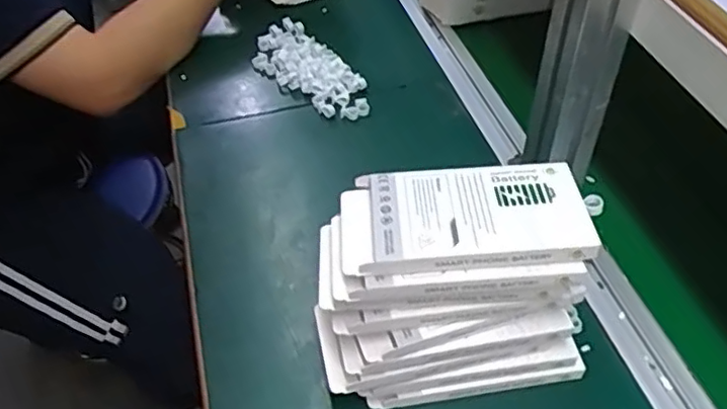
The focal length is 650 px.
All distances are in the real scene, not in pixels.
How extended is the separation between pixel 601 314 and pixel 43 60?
55.0cm

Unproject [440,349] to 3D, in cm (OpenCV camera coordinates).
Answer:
(5.0, 9.4, 41.8)

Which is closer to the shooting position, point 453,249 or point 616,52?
point 453,249

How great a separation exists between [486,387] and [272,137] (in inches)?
12.64

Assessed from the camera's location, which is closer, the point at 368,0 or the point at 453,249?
the point at 453,249

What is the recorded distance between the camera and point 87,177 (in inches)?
39.66

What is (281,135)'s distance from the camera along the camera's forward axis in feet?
2.091

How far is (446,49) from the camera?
2.477ft

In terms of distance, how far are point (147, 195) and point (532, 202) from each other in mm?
784

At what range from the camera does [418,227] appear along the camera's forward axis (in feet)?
1.300

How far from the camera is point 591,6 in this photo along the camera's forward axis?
1.387ft

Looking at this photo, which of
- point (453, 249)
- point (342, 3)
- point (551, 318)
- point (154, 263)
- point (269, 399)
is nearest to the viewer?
point (453, 249)

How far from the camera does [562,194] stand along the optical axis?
0.409 meters

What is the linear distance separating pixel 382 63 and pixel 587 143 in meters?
0.265

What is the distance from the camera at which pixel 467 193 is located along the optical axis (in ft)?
1.361

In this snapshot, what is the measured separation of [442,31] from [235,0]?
0.258 meters

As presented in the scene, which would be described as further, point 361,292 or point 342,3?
point 342,3

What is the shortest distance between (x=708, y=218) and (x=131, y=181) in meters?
0.817

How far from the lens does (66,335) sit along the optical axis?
83.0cm

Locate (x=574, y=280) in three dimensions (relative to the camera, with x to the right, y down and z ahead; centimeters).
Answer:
(12.7, 4.6, 38.9)

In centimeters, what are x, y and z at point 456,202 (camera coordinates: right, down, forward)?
(5.8, -0.1, 40.8)

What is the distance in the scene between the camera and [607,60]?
1.485ft

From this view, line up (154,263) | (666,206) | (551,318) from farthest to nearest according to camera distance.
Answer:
1. (154,263)
2. (666,206)
3. (551,318)
